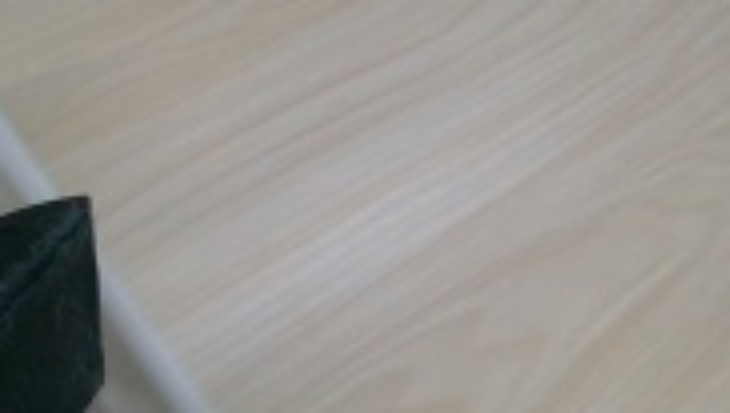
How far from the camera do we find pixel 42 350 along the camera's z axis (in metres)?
0.081

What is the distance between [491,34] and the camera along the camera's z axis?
0.392 m

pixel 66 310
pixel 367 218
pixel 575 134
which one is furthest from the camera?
pixel 575 134

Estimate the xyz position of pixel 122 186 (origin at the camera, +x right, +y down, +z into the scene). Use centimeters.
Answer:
(-9.1, -0.8, 32.5)

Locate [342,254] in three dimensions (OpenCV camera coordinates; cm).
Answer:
(-0.8, 1.8, 32.4)

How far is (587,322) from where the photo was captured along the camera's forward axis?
326 millimetres

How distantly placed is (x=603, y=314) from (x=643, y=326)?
1.6 cm

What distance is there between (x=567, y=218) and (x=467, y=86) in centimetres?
7.3

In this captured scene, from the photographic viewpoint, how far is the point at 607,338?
32.4cm

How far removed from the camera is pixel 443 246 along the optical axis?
0.332 m

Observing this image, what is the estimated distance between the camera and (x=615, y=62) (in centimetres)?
39.6

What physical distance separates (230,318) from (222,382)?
2.3 centimetres

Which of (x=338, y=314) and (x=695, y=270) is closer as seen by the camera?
(x=338, y=314)

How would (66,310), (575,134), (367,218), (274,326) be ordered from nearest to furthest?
(66,310) → (274,326) → (367,218) → (575,134)

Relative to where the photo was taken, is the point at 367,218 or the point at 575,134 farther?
the point at 575,134

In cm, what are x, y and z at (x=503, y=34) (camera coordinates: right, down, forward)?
(6.2, -7.8, 39.4)

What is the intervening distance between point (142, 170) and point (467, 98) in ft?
0.454

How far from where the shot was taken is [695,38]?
1.354ft

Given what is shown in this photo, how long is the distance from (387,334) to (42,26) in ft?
0.625

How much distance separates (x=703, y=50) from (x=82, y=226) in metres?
0.379

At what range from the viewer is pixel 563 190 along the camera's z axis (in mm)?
354

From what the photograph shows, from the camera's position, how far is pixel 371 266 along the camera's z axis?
323mm

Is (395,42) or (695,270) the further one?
(395,42)
